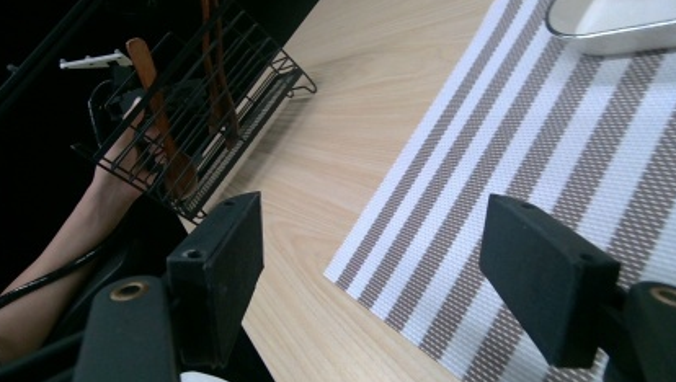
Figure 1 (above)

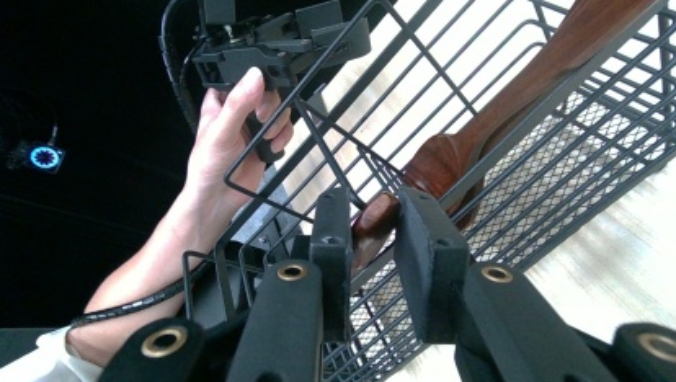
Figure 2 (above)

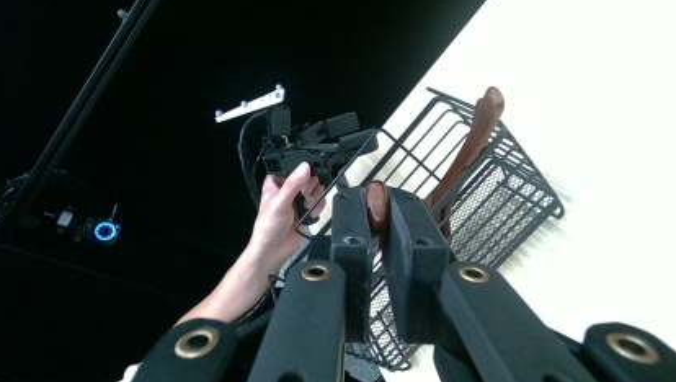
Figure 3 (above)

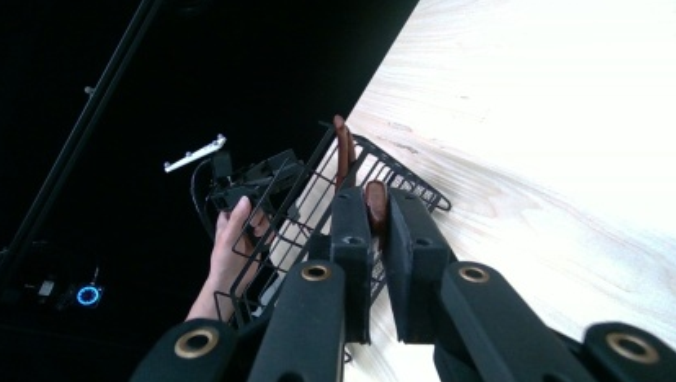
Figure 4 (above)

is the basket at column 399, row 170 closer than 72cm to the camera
Yes
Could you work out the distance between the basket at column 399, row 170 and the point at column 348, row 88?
90.5cm
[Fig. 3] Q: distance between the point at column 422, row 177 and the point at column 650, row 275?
23.5cm
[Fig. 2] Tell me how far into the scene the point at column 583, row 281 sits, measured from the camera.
18.9cm
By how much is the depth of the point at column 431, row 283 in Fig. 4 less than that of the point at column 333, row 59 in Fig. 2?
16.9cm
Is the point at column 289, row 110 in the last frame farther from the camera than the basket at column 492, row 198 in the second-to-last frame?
Yes
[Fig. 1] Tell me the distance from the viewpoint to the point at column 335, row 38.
48.1cm
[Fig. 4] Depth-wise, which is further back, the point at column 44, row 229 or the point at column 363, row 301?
The point at column 44, row 229
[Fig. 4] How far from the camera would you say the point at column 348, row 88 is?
118.6cm
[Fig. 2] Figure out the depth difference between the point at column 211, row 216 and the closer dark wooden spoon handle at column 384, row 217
21.7cm
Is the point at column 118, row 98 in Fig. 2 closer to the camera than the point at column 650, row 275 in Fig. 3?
No
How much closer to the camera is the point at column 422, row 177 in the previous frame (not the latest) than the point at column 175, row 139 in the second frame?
64.3cm
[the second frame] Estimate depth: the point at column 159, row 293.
33.8cm
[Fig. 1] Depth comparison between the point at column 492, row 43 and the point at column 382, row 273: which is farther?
The point at column 492, row 43
